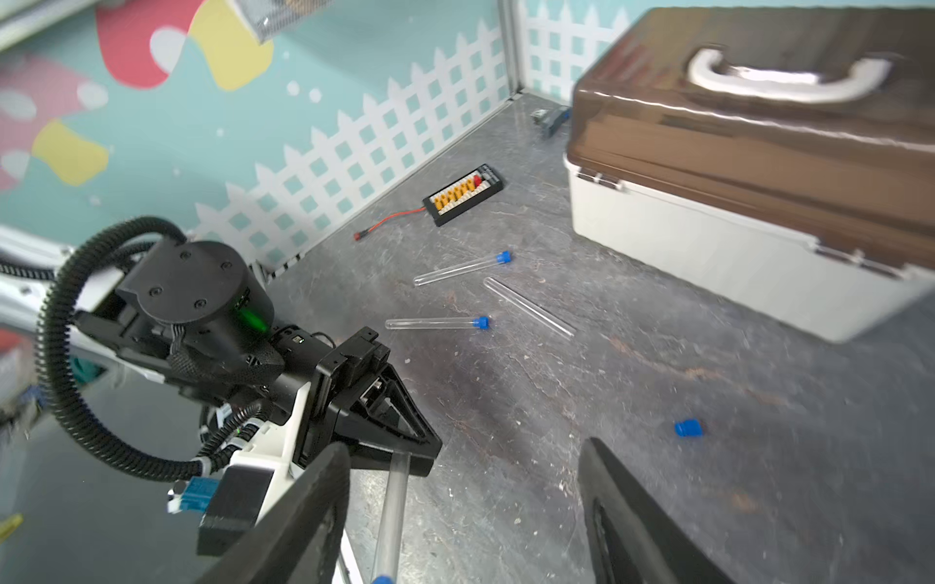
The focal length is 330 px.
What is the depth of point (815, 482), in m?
0.292
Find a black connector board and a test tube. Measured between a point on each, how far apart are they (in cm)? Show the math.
Black connector board: pixel (478, 185), depth ≈ 61.4 cm
Test tube: pixel (501, 258), depth ≈ 51.6 cm
Gap in the image plane ≈ 13.8 cm
Depth gap = 61.4 - 51.6 = 9.8 cm
Distance = sqrt(gap in the image plane^2 + depth gap^2) = sqrt(13.8^2 + 9.8^2) = 16.9 cm
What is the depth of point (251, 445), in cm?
20.1
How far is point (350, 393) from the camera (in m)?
0.246
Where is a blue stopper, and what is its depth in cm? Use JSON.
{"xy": [686, 428], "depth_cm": 33.0}
